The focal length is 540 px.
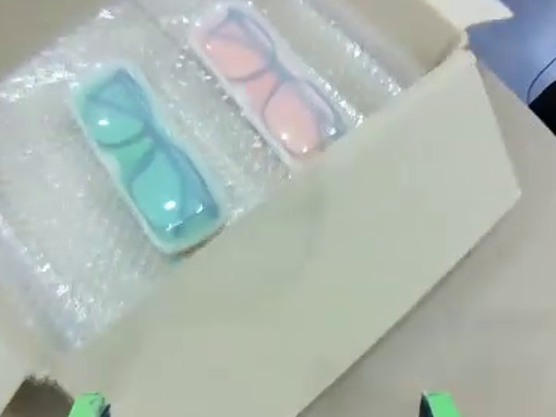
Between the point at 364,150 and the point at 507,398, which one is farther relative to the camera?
the point at 507,398

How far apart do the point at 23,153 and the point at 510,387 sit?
0.42 metres

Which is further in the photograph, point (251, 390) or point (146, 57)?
point (146, 57)

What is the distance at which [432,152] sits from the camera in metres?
0.35

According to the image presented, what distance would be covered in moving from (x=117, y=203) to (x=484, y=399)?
30.9 cm

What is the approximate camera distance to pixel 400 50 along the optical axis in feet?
1.38

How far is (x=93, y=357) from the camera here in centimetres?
26.4

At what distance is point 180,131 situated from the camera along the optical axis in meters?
0.41

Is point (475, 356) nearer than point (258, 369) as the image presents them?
No

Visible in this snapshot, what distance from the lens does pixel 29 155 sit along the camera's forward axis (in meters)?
0.39

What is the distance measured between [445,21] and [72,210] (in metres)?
0.30

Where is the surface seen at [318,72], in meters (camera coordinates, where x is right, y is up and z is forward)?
(0.032, 0.113, 0.439)

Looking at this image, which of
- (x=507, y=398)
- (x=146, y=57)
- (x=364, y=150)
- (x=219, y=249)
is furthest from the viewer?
(x=146, y=57)

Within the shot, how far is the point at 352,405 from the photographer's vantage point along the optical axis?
356 mm

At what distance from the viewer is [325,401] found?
1.166 feet

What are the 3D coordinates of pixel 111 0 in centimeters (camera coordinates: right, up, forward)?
(-14.2, 18.0, 42.8)

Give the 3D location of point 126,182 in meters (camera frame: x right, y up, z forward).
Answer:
(-0.105, 0.020, 0.367)

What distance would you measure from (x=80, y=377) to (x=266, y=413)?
0.390ft

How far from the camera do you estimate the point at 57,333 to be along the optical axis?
0.32m

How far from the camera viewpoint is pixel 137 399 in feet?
0.91

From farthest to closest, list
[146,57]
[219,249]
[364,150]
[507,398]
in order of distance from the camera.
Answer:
[146,57] → [507,398] → [364,150] → [219,249]

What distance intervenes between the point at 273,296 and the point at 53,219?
0.18 meters

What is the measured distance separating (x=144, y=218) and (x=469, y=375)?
26.1 centimetres
